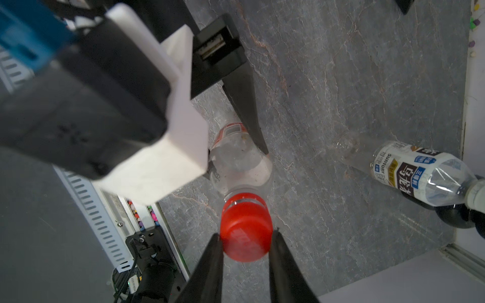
end effector approach distance the shorter bottle seen at (x=428, y=174) ... 104 millimetres
the red cap seen at (x=246, y=224) distance from lens ... 86 millimetres
the shorter bottle seen at (x=428, y=174) side-to-side offset from the fingertips ... 214 millimetres to the right
horizontal and vertical end effector correction for the red cap seen at (x=246, y=224) ... 1 millimetre to the right and 17 millimetres up
